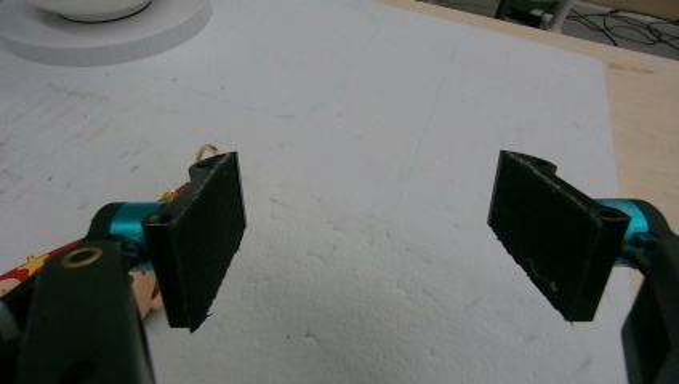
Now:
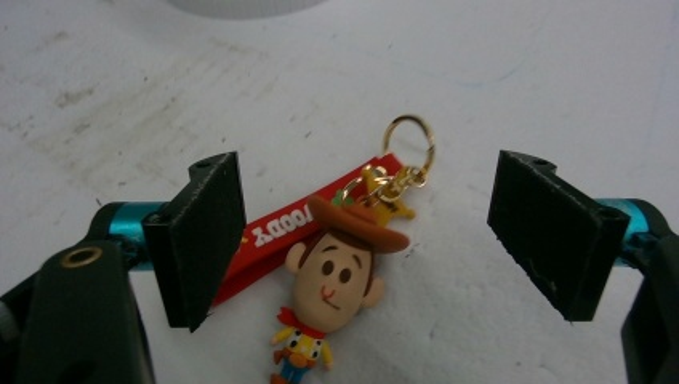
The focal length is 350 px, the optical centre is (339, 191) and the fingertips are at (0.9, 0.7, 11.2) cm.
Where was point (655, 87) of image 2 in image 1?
[429, 110]
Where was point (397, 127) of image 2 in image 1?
[203, 154]
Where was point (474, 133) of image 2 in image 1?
[283, 156]
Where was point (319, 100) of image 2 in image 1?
[150, 136]
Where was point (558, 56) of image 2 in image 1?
[362, 89]
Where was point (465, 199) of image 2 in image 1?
[266, 210]
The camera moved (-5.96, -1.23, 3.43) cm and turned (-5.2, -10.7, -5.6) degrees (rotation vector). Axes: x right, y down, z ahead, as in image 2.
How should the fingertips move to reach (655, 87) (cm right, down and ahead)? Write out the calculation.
Match in image 1: (429, 110)
Lens distortion: small
Without the rotation = (429, 110) rotated by (5.2, 10.7, 5.6) degrees = (517, 82)
Parallax in x = 517 − 655 = -138 px
Pixels from centre = 517 − 339 = 178 px
Depth = (focal length × move right − pixels from centre × move ahead) ÷ parallax = (350 × (-5.96) − 178 × 3.43) ÷ (-138) = (-2086 − 610.54) ÷ (-138) = -2696.54 ÷ (-138) = 19.5 cm
Right of the camera ≈ 17.8 cm
Down from the camera ≈ -5.9 cm
Offset = (right, down, depth) − fingertips = (17.8, -5.9, 19.5) − (0.9, 0.7, 11.2) = (16.9, -6.6, 8.3) cm
If I closed now, would that point be between the fingertips? no
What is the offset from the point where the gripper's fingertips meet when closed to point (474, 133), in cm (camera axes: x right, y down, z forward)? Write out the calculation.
Match in image 1: (283, 156)
Lens distortion: small
Without the rotation = (283, 156) rotated by (5.2, 10.7, 5.6) degrees = (354, 122)
Parallax in x = 354 − 474 = -120 px
Pixels from centre = 354 − 339 = 15 px
Depth = (focal length × move right − pixels from centre × move ahead) ÷ parallax = (350 × (-5.96) − 15 × 3.43) ÷ (-120) = (-2086 − 51.45) ÷ (-120) = -2137.45 ÷ (-120) = 17.8 cm
Right of the camera = (x − centre x) × depth ÷ focal length = (474 − 339) × 17.8 ÷ 350 = 6.9 cm
Down from the camera = (y − centre y) × depth ÷ focal length = (133 − 191) × 17.8 ÷ 350 = -2.9 cm
Offset = (right, down, depth) − fingertips = (6.9, -2.9, 17.8) − (0.9, 0.7, 11.2) = (6.0, -3.6, 6.6) cm
If I closed now, would that point be between the fingertips? no
